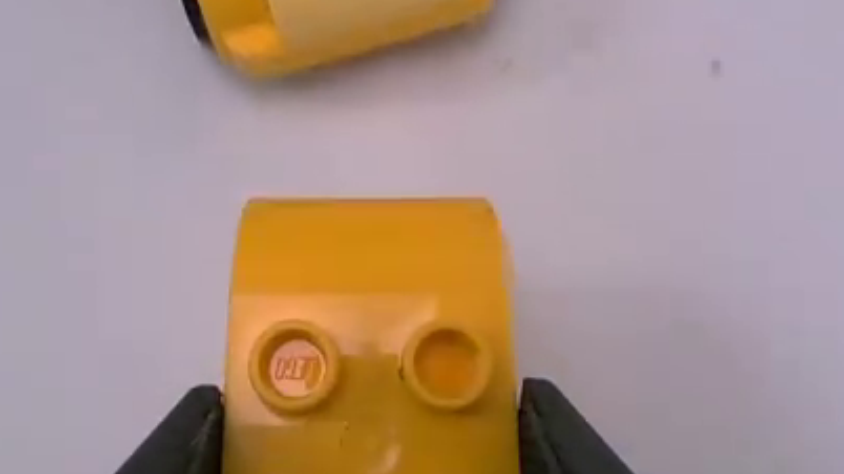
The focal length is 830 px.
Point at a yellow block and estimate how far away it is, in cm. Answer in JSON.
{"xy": [370, 439], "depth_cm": 8.5}
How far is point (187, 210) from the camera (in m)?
0.153
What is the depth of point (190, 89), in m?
0.163
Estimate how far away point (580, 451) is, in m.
0.074
